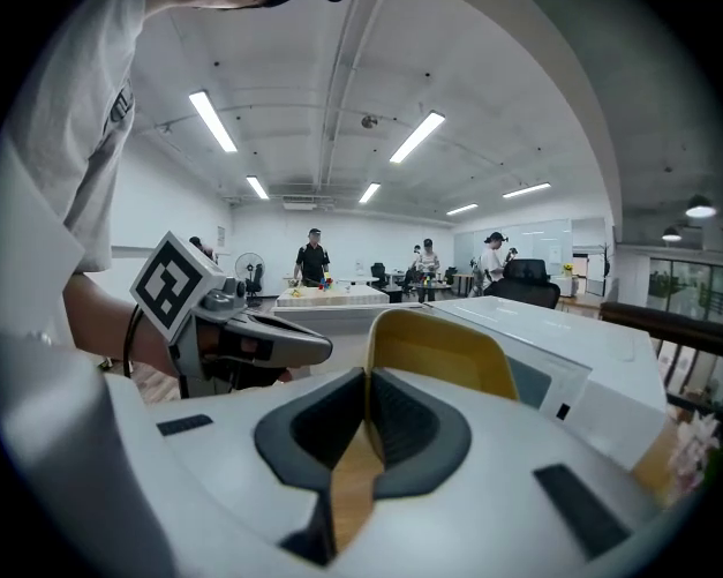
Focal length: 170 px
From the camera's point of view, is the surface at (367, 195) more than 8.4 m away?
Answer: no
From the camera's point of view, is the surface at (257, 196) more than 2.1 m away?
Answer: yes
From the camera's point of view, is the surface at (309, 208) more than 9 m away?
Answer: no
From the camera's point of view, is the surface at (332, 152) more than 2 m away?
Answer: yes
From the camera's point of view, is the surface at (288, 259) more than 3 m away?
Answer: yes
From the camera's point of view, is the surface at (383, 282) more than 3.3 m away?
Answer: yes
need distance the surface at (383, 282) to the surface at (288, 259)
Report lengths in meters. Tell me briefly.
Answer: Around 3.00 m, point to point.
